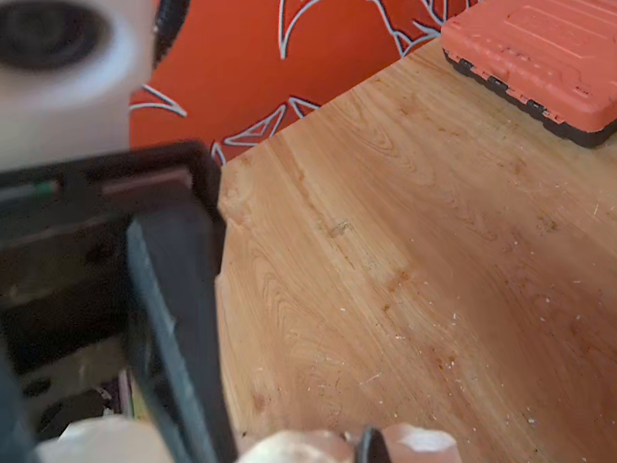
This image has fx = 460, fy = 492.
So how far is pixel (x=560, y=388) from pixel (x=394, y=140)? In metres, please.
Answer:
About 0.340 meters apart.
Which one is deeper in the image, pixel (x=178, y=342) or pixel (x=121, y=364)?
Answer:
Pixel (x=121, y=364) lies farther out.
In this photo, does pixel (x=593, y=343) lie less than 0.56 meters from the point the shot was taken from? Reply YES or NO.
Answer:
YES
